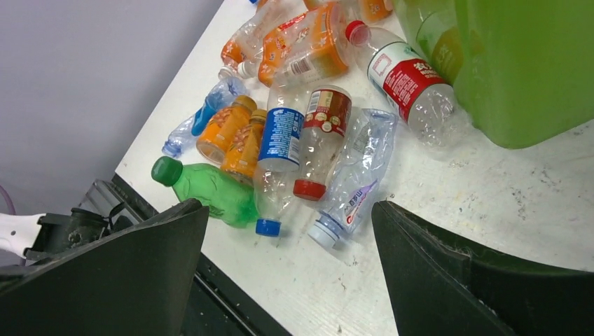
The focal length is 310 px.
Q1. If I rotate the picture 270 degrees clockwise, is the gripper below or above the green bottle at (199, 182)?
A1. above

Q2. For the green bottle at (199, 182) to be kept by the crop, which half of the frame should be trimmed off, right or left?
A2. right

